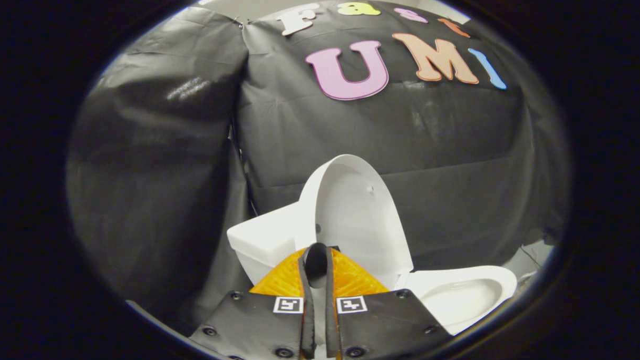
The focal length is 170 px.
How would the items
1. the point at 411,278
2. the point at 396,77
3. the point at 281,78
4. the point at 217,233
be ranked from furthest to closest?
1. the point at 281,78
2. the point at 396,77
3. the point at 217,233
4. the point at 411,278

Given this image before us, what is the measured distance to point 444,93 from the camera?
1.390 ft

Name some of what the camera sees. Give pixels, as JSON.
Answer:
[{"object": "white toilet lid", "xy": [358, 213]}, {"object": "white tank", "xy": [261, 240]}]

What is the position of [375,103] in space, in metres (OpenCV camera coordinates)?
(0.189, -0.306, 0.524)

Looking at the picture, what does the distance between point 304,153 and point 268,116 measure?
0.230 metres

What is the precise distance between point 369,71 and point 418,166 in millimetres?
431

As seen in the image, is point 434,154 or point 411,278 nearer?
point 411,278

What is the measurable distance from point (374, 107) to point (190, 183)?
62.7cm

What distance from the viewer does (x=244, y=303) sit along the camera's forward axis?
5.6 centimetres

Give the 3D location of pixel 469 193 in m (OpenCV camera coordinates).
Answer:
(0.560, 0.055, 0.465)

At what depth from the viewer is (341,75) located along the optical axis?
529 mm

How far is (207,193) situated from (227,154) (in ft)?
0.663

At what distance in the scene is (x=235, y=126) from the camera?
633 millimetres

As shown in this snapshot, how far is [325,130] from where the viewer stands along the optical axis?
58.5 centimetres

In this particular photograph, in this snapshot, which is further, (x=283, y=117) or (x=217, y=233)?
(x=283, y=117)

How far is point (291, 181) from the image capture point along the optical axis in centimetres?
62.4

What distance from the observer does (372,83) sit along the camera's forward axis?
19.79 inches

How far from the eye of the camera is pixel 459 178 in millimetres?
474
